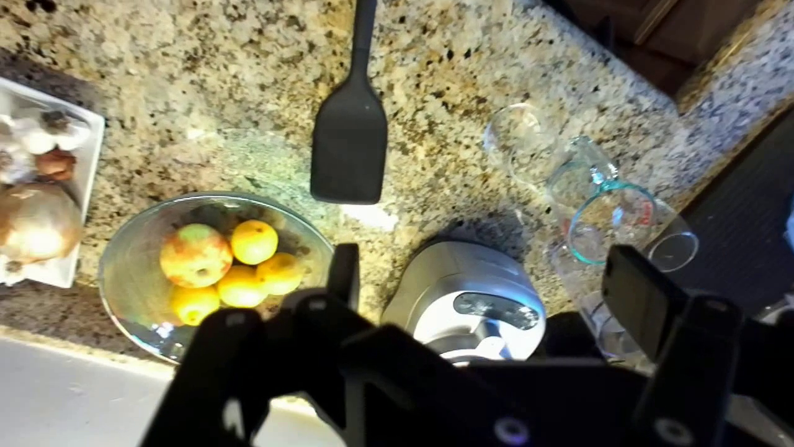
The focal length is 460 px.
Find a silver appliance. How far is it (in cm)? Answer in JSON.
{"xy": [459, 266], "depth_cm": 61.7}
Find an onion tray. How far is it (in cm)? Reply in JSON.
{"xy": [90, 148], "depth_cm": 51.3}
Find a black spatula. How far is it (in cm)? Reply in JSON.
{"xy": [349, 143], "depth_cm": 57.9}
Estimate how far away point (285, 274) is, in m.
0.61
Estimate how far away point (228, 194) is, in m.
0.53
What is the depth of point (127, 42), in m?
0.49
